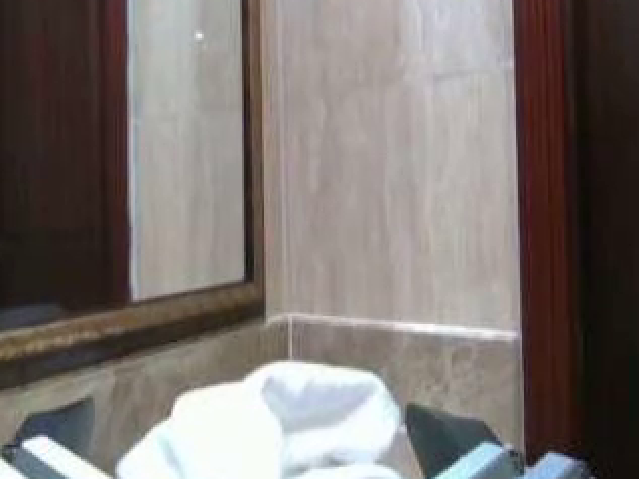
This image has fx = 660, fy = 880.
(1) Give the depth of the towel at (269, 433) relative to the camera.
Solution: It's about 26.8 inches away.
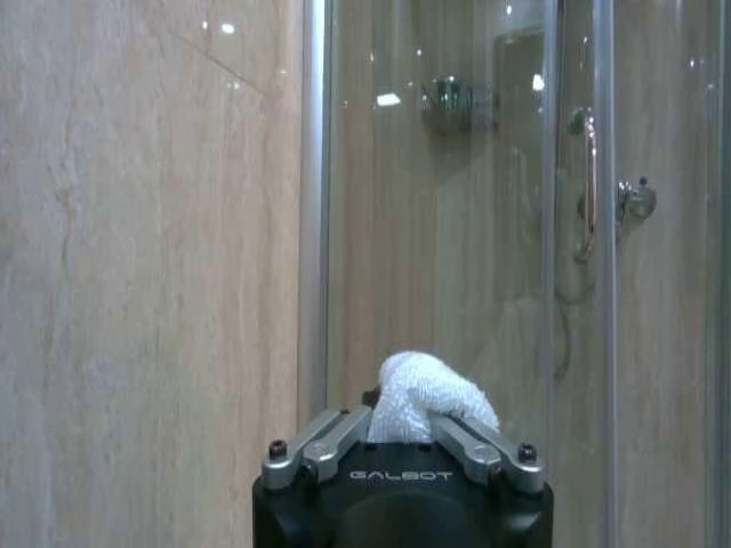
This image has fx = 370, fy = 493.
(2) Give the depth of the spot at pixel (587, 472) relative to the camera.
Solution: It's about 19.6 inches away.
